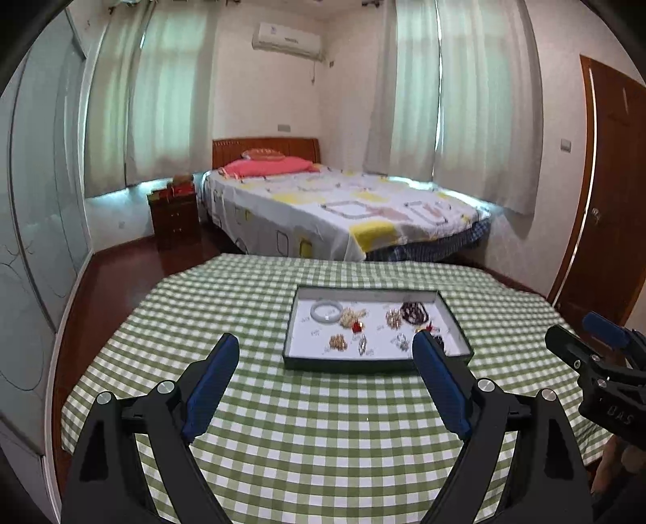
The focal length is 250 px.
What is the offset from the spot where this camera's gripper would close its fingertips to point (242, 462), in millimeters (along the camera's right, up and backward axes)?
(-106, -207, -96)

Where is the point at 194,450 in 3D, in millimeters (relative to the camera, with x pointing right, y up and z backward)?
(-175, -238, -226)

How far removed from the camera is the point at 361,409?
1.037ft

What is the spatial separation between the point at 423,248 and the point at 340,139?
2.128m

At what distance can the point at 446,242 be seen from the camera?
1.240 meters

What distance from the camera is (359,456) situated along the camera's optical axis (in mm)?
249

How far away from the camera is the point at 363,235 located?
81.5 cm

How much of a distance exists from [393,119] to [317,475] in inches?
94.76

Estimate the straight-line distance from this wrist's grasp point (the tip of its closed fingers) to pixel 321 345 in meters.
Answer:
0.318

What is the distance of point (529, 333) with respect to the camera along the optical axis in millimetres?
445

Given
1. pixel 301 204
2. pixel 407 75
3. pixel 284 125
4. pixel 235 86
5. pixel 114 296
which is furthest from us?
pixel 284 125

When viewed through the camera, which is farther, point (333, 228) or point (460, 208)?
point (460, 208)

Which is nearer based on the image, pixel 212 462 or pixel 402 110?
pixel 212 462

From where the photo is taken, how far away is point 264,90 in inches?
87.38

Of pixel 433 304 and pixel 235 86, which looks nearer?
pixel 433 304

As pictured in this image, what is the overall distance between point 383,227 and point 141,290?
5.204ft

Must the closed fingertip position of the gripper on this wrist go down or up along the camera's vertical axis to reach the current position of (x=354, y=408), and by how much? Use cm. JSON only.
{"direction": "down", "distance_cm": 16.7}

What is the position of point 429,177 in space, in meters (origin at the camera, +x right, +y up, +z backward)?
(0.887, 0.798, -1.901)

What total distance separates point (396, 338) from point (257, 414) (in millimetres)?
288

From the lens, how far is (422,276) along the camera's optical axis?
704mm

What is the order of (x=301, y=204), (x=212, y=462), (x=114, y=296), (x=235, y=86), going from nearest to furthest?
(x=212, y=462), (x=301, y=204), (x=114, y=296), (x=235, y=86)

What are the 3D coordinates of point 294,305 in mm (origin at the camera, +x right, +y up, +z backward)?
(-65, -71, -488)

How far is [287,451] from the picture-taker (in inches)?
9.89

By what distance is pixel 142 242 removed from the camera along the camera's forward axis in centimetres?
200.5

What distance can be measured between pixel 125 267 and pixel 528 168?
3.198m

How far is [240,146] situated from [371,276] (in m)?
2.336

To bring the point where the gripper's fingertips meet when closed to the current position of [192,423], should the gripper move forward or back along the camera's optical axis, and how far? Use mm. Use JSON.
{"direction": "back", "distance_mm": 69}
